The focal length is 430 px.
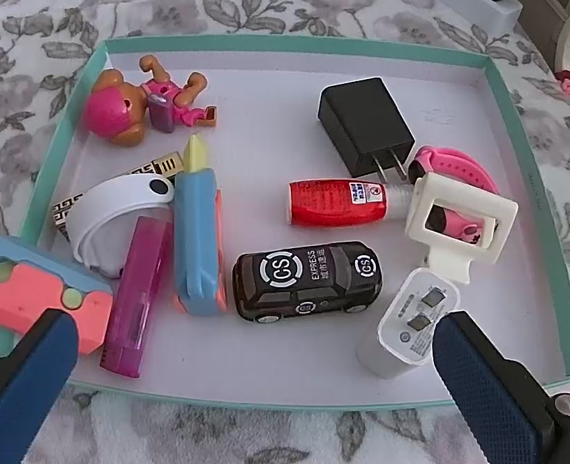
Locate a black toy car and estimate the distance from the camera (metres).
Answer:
[305,279], 0.194 metres

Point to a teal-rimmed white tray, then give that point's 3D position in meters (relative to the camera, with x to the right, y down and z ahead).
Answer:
(534,177), at (0.155, -0.030, 0.233)

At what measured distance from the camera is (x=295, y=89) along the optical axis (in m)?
0.287

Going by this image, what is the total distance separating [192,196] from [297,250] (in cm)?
5.6

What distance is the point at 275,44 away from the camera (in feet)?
0.915

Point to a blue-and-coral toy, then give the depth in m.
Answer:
[197,233], 0.190 m

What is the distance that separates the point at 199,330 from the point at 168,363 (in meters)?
0.023

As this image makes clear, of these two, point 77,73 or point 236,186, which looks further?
point 77,73

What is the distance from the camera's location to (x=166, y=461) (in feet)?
0.590

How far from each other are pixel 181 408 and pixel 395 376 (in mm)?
103

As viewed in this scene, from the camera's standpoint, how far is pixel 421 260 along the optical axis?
231mm

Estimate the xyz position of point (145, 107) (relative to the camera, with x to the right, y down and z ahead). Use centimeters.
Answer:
(-8.7, -7.7, 25.2)

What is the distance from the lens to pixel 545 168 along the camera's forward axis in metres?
0.267

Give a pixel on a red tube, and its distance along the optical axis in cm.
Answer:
(332,203), 22.2 cm

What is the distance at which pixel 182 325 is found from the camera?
0.690 ft

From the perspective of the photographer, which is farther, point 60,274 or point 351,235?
point 351,235

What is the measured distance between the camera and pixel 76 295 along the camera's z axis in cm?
18.8

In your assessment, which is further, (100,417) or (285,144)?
(285,144)

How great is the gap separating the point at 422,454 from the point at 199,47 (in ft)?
0.948

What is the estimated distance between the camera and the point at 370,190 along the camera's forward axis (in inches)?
8.88

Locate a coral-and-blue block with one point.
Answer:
(39, 299)

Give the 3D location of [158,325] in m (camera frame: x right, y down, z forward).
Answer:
(-0.064, 0.049, 0.210)

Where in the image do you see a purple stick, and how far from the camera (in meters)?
(138,295), 0.201 meters
